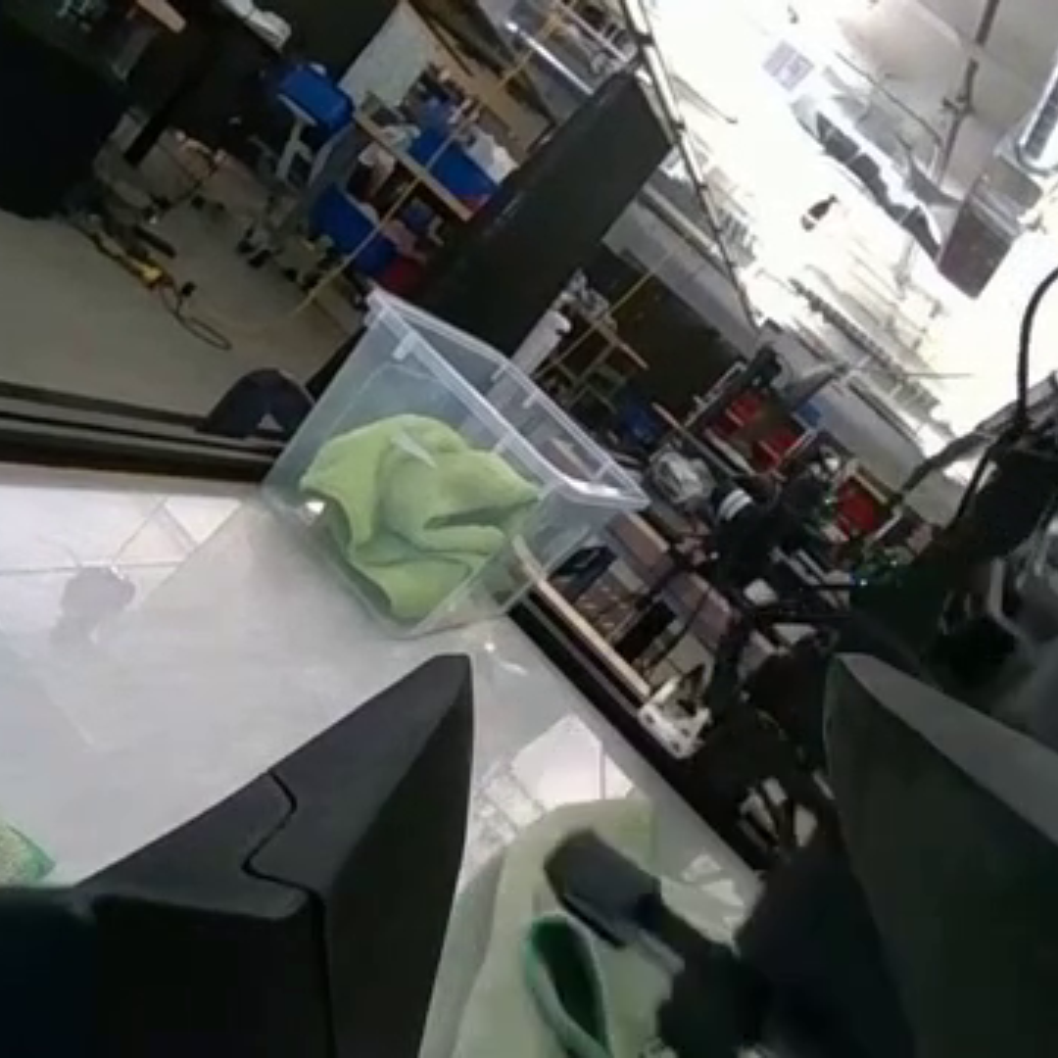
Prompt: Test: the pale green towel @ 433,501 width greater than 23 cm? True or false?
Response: False

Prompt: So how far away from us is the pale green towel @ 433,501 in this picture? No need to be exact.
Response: About 60 cm from the camera.

